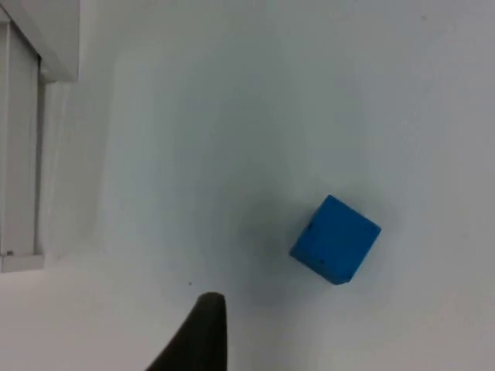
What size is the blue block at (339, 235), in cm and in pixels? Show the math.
True size ≈ 6.1 cm
Edges: (315, 272), (356, 211)
Size in the image = √((356 − 315)² + (272 − 211)²) = 73 px
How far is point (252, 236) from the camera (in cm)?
40.6
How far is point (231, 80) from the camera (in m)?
0.443
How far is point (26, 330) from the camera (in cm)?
38.1
